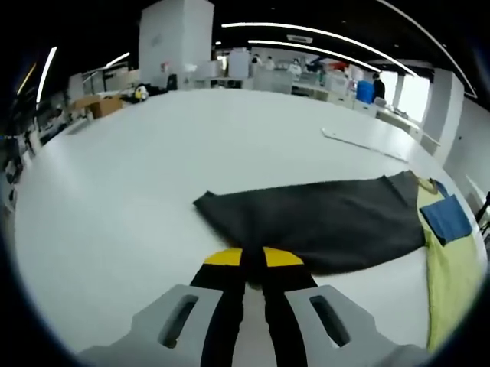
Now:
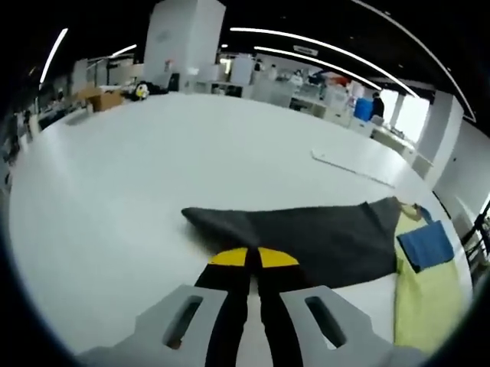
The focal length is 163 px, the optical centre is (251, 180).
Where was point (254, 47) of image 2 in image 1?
[248, 41]
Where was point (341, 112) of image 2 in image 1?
[343, 96]
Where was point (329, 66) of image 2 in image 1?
[325, 52]
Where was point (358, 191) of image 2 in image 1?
[375, 166]
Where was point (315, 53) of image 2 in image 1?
[310, 40]
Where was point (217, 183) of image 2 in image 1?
[228, 166]
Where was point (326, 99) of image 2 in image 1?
[327, 84]
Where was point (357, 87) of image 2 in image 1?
[356, 71]
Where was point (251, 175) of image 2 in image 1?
[264, 155]
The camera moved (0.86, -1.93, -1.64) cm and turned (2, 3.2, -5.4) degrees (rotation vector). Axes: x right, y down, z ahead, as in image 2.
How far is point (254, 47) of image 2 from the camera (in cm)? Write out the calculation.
Same point in image 1: (248, 41)
Lens distortion: too large to triangulate
Estimated depth ≈ 475.2 cm
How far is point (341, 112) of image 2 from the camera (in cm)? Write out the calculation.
Same point in image 1: (343, 96)
Lens distortion: too large to triangulate
Estimated depth ≈ 186.0 cm
